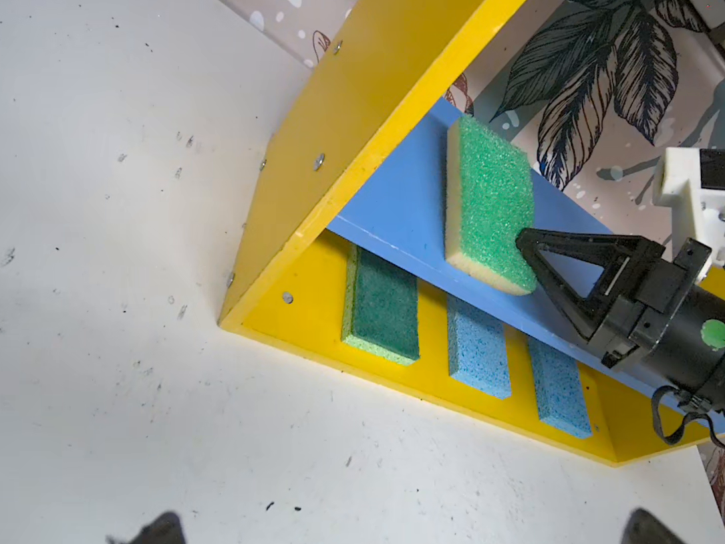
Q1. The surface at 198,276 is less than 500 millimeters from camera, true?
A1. Yes

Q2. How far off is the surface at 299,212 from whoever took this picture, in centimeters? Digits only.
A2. 26.3

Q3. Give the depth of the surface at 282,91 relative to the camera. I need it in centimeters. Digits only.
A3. 51.6

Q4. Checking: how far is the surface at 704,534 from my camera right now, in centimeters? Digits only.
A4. 59.7

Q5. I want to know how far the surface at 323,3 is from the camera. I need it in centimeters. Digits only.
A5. 55.8

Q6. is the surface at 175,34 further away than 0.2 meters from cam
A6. Yes

